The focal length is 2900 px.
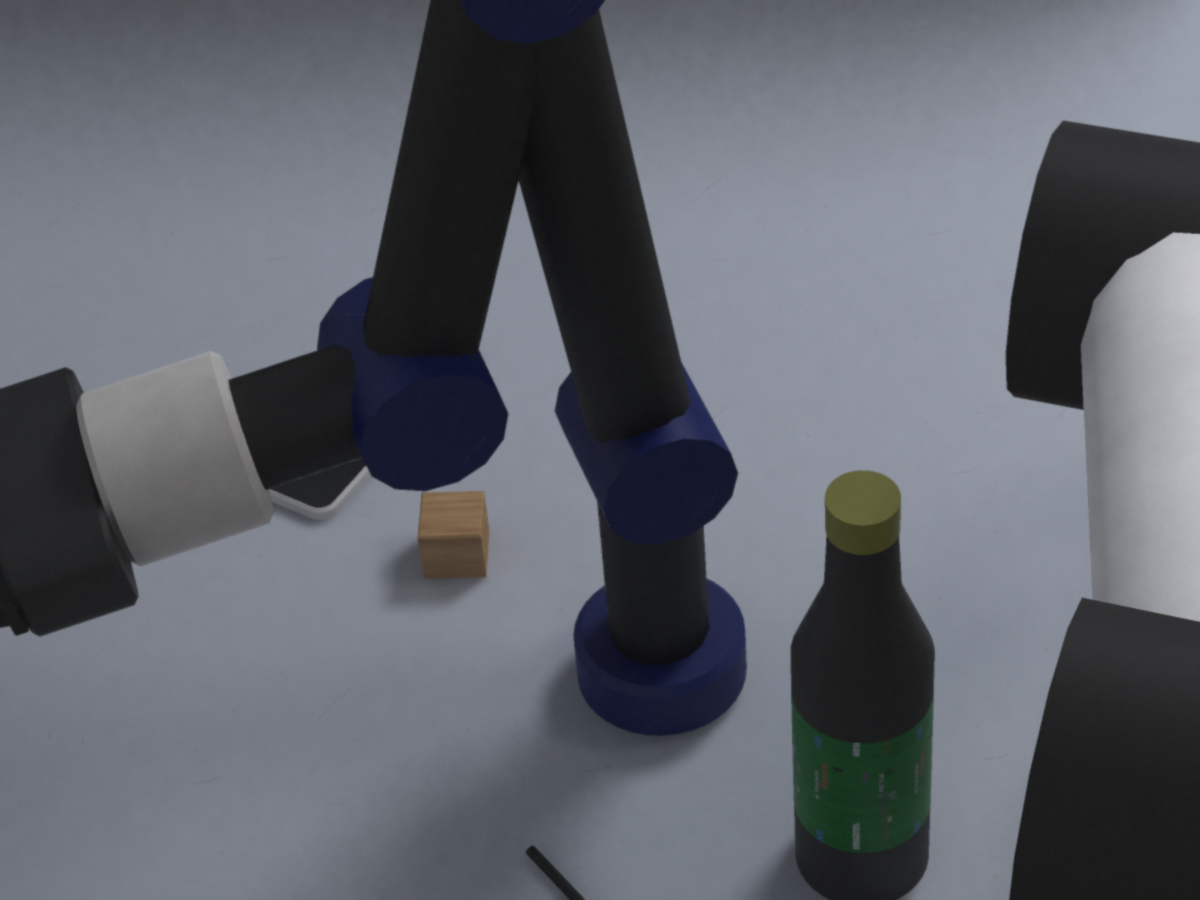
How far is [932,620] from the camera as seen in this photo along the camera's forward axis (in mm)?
1397

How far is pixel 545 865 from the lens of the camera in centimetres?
130.2

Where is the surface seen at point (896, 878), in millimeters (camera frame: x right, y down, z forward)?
(130, 188, 1272)

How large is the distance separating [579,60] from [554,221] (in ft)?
0.27

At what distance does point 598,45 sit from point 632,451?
20.6cm

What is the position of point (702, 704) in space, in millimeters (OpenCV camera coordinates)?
(48, 118, 1343)

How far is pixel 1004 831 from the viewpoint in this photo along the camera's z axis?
130.6 centimetres

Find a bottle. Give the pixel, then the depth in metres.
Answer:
[862,707], 1.184 metres

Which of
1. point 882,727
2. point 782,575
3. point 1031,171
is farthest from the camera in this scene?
point 1031,171

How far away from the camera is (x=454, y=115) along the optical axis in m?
1.08

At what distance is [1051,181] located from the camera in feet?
3.51

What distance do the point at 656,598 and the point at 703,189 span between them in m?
0.39

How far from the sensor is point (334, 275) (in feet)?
5.25

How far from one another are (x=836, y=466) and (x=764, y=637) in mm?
120

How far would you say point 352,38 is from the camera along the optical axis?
175.2 centimetres

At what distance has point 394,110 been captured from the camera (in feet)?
5.58

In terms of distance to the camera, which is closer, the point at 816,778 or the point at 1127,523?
the point at 1127,523

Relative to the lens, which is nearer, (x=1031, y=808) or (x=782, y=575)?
(x=1031, y=808)
